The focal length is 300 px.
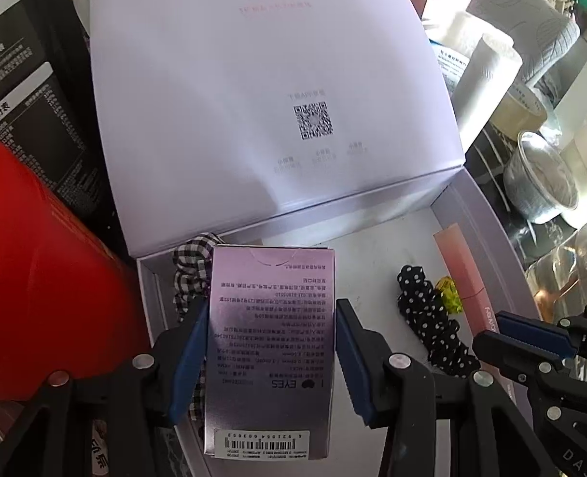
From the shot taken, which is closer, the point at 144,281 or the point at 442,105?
the point at 144,281

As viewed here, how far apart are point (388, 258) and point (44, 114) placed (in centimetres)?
24.0

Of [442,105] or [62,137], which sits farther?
[442,105]

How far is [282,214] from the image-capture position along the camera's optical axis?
15.2cm

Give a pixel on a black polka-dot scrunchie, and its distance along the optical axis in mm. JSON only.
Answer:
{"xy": [428, 315], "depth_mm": 174}

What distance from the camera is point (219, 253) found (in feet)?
0.366

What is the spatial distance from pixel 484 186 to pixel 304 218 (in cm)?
21.7

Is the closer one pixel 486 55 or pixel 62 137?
pixel 62 137

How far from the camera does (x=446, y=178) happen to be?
0.621 feet

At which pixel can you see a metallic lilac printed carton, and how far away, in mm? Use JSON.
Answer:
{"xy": [272, 349], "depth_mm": 108}

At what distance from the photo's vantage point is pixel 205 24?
0.127m

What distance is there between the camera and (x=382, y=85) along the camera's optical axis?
157 millimetres

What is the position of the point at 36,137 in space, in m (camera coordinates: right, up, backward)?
(-0.138, 0.054, -0.108)

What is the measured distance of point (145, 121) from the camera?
12.7 cm

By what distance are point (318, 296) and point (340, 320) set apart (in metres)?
0.013

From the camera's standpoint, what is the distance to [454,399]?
66 millimetres

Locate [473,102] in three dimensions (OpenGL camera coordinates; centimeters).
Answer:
(15.3, 11.0, -19.4)

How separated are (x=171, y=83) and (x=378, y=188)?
12.9 cm

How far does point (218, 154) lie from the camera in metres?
0.139
